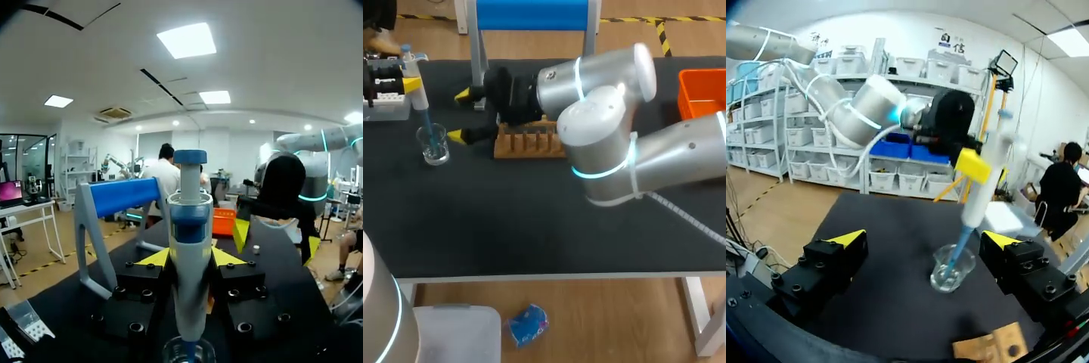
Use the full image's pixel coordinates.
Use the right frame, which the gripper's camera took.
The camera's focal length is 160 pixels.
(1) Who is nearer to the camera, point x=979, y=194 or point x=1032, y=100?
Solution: point x=979, y=194
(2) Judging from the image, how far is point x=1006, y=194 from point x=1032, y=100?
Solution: 163 cm
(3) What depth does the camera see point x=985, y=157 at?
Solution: 16 cm
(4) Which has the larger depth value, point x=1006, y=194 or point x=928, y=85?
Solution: point x=1006, y=194
